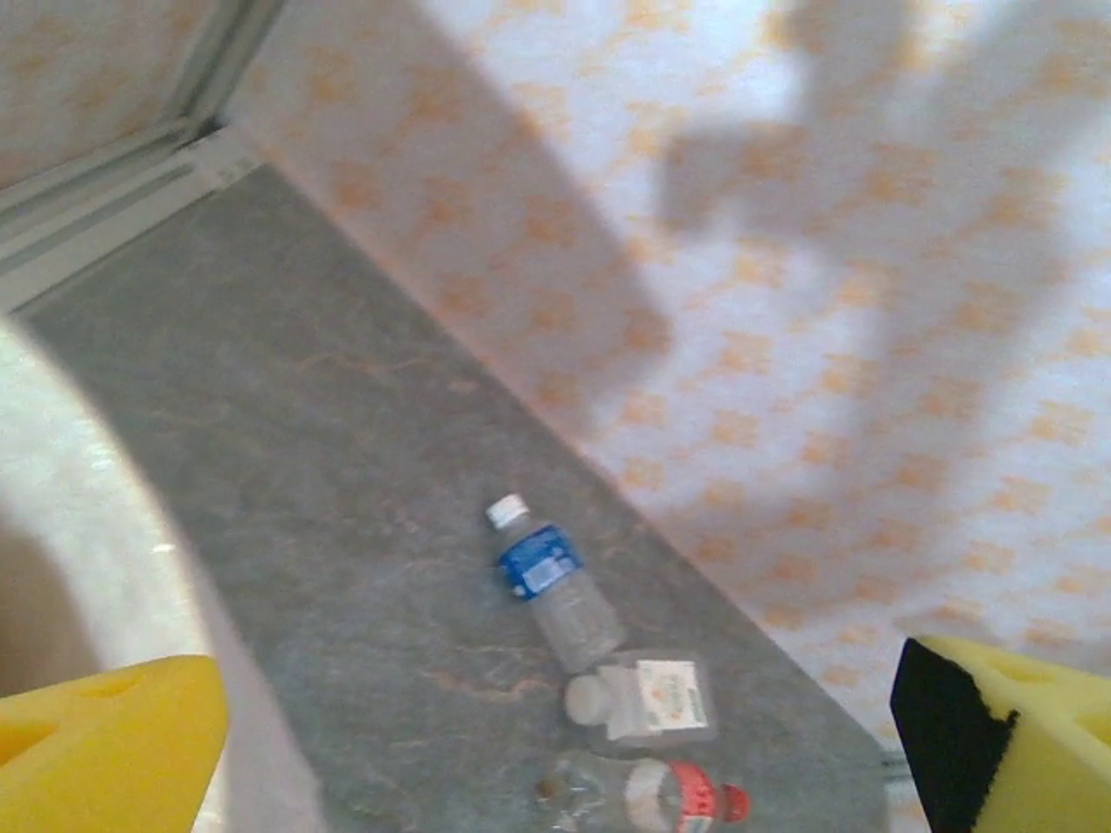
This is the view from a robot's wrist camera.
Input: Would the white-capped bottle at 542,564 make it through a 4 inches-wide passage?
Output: Yes
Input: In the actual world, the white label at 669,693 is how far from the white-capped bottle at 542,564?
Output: Approx. 7.1 inches
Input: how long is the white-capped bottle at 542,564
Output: Approx. 6.3 inches
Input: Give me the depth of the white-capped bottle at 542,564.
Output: Approx. 23.0 inches
